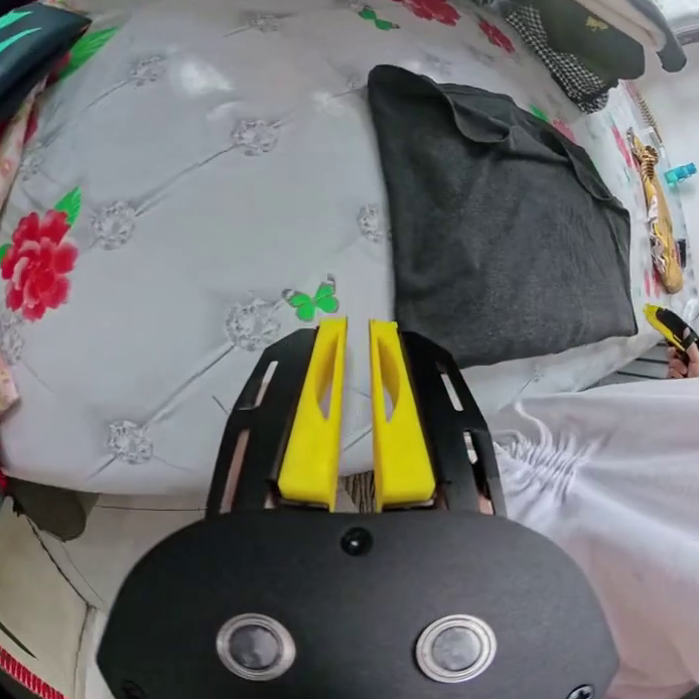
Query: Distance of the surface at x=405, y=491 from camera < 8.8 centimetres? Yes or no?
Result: yes
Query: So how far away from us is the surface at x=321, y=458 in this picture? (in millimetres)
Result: 71 millimetres
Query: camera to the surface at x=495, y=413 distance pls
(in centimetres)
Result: 24.8 centimetres
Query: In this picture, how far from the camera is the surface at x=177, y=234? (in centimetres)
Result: 14.9 centimetres
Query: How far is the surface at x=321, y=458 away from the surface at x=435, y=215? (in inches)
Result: 8.0 inches
